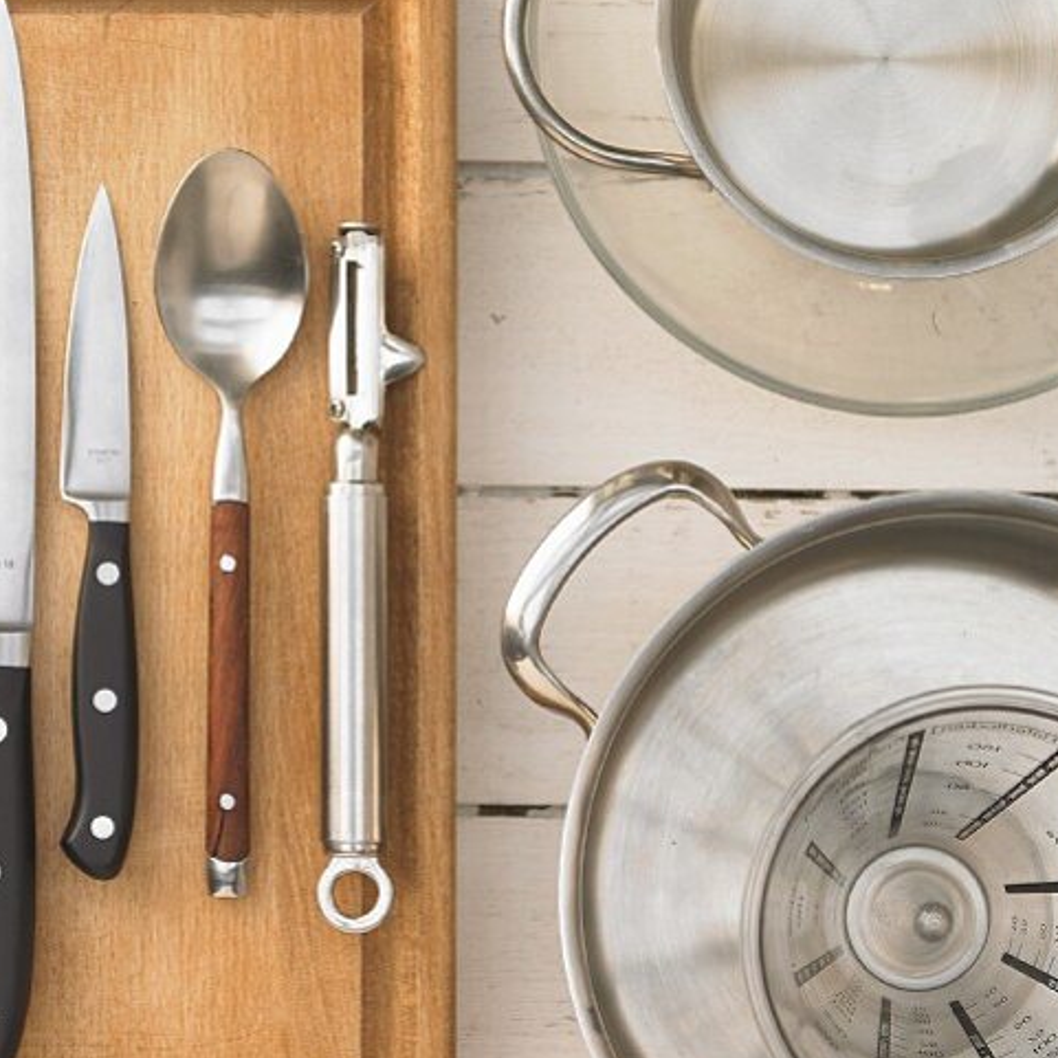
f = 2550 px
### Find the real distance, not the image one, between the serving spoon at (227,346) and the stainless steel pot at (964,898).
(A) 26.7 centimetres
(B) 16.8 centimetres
(A)

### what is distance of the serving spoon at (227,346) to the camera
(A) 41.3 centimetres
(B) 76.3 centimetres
(B)

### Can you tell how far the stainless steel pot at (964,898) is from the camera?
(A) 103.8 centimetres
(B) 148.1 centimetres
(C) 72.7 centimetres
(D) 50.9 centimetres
(C)

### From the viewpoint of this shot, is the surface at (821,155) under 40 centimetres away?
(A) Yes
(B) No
(B)

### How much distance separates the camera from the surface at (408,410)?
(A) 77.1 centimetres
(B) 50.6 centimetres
(A)

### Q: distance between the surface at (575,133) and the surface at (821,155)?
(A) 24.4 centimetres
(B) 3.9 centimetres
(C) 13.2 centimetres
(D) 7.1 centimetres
(D)

